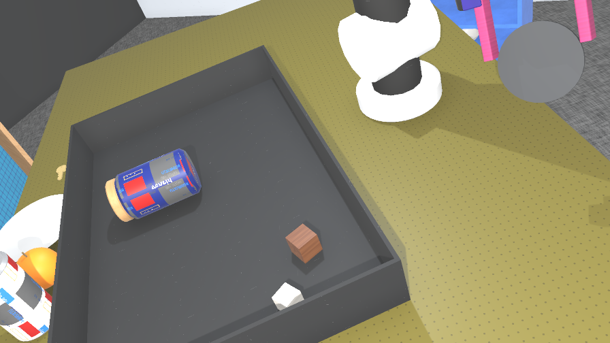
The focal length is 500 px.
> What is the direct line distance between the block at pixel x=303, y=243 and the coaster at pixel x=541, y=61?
roughly 0.343 m
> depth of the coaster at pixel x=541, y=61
roughly 0.535 m
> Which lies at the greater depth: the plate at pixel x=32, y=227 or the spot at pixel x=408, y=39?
the plate at pixel x=32, y=227
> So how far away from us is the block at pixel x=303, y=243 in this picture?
roughly 0.637 m
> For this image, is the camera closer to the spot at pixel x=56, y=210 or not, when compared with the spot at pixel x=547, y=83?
no
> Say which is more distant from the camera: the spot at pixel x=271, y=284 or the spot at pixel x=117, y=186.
the spot at pixel x=117, y=186
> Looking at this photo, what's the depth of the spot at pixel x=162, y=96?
roughly 0.978 m
